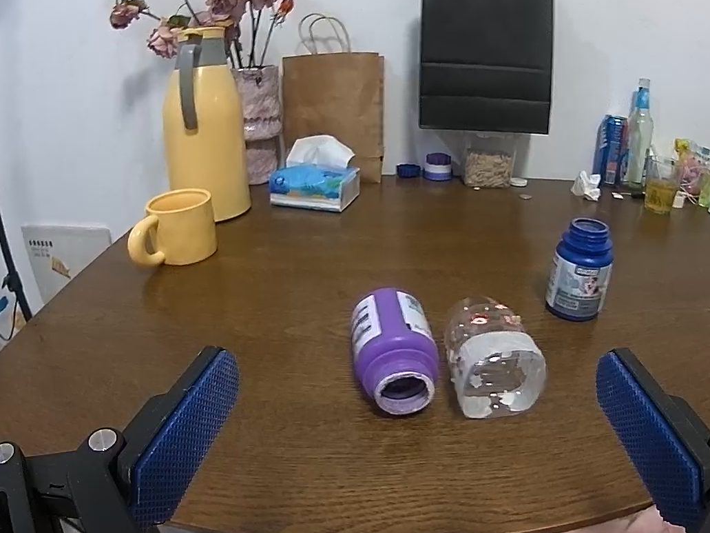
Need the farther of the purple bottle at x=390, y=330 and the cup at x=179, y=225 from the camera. The cup.
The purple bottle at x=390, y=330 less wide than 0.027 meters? Nope.
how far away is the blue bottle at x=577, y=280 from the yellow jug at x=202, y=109 0.554 meters.
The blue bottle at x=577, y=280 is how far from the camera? 0.404 meters.
